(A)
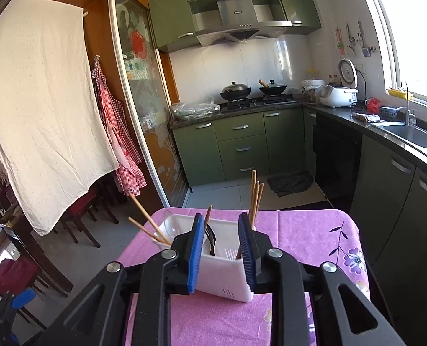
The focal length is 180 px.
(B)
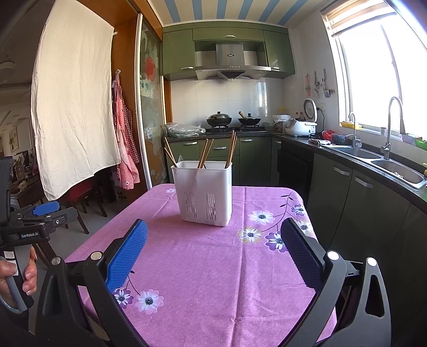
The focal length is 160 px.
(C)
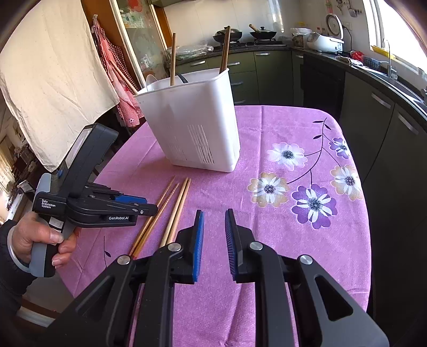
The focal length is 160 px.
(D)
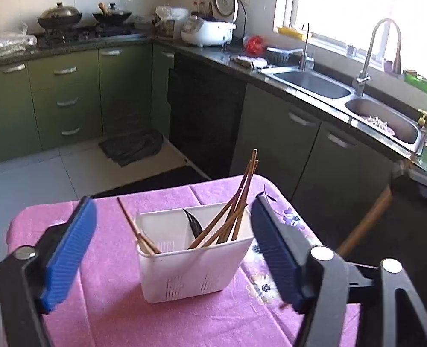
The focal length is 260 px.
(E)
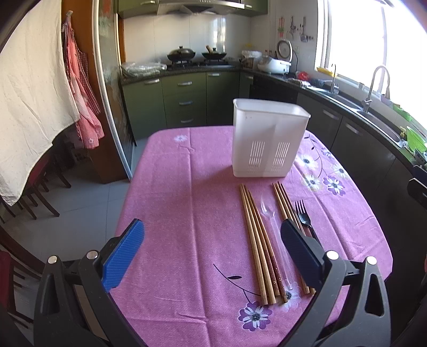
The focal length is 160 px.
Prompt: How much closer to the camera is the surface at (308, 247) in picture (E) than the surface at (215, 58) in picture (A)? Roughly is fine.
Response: 1.75 metres

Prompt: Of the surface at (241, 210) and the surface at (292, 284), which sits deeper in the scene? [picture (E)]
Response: the surface at (241, 210)

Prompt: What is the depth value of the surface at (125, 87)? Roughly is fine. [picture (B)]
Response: ~1.16 metres

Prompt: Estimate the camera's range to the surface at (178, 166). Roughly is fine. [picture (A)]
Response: ~1.84 metres

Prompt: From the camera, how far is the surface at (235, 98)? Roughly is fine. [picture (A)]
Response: ~1.74 metres

